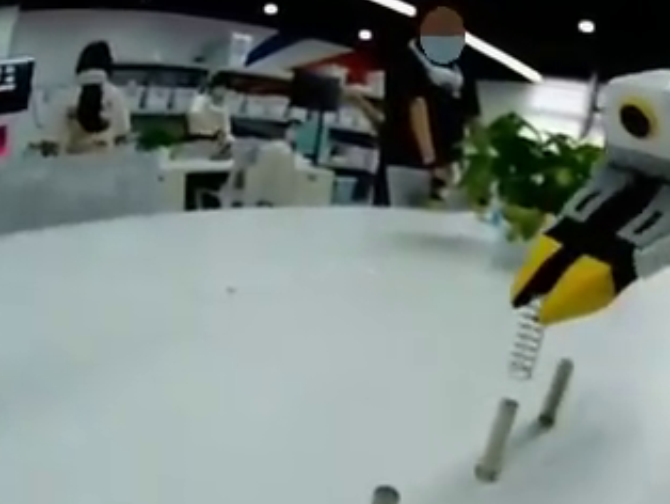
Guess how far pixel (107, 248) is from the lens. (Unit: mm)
about 752 mm
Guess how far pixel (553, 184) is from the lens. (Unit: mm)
about 827 mm
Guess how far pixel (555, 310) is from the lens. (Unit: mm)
about 218 mm
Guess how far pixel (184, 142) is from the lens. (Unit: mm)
about 3348 mm
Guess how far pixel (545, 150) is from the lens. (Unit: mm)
about 848 mm
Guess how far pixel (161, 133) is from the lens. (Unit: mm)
about 3503 mm
